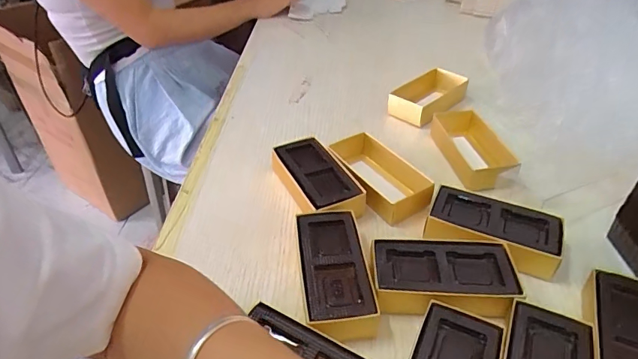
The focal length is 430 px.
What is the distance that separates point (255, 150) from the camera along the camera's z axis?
532 mm

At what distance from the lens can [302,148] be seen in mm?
483

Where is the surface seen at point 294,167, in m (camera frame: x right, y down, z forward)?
(-0.026, -0.013, 0.452)

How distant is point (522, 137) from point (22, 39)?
118.2cm

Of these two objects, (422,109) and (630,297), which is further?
(422,109)

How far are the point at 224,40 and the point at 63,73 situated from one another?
43.8 cm

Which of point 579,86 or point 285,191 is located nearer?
point 285,191

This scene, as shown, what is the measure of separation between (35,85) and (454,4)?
1.205 m

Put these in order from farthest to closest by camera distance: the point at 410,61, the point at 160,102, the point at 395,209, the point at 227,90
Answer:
1. the point at 410,61
2. the point at 160,102
3. the point at 227,90
4. the point at 395,209

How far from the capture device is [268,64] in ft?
2.778

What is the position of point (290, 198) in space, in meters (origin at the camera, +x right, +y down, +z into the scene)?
(-0.031, 0.021, 0.461)

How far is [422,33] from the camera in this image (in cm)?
104.5

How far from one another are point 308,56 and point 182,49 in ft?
1.126

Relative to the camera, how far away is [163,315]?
0.257 m

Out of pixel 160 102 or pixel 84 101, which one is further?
pixel 84 101

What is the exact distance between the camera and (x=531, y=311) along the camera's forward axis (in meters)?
0.320

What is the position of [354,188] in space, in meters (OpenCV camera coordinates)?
(0.036, 0.009, 0.430)

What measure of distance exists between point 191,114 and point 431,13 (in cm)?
60.2

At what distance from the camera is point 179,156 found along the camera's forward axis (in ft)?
2.986

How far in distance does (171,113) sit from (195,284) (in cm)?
69.0

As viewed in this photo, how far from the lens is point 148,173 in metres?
1.122

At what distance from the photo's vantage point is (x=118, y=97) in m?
0.913

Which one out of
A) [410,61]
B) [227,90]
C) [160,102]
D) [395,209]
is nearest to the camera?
[395,209]
